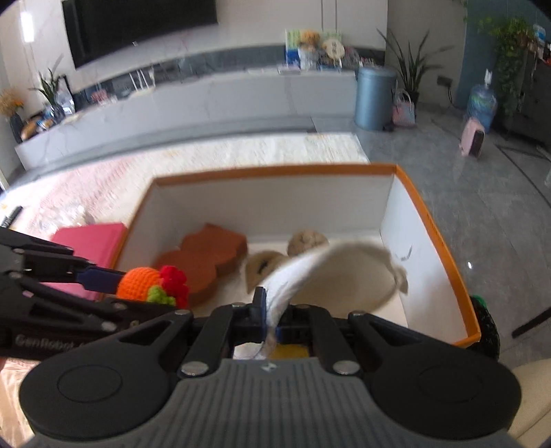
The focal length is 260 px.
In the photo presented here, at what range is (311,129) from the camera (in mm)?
1427

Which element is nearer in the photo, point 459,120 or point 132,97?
point 132,97

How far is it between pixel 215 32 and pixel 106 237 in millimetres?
1729

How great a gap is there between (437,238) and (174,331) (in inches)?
8.60

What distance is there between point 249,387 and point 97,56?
2123mm

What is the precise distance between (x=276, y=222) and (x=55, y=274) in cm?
24.8

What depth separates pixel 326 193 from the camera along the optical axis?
0.943 feet

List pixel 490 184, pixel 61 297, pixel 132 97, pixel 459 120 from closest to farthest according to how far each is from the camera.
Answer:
pixel 61 297
pixel 490 184
pixel 132 97
pixel 459 120

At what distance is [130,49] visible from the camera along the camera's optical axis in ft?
4.197

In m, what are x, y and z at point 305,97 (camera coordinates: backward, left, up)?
(-1.462, -0.203, 0.845)

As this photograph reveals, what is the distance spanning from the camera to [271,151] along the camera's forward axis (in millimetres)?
501

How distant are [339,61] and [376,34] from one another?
0.388 m

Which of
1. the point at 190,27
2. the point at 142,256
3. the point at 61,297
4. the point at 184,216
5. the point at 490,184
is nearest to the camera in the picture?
the point at 61,297

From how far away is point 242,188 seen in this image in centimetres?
28.0

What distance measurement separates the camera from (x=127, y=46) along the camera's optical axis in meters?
1.198

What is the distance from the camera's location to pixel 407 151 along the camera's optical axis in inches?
49.00

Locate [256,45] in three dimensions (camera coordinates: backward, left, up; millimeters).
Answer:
(-1391, 112, 1244)

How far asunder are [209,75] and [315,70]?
699 mm

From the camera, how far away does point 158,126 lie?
5.073 ft

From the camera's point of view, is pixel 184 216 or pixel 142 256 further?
pixel 184 216

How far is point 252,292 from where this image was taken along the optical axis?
282 mm

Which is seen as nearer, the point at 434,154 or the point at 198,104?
the point at 434,154

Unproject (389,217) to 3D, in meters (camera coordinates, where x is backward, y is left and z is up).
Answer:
(-0.298, -0.144, 0.018)
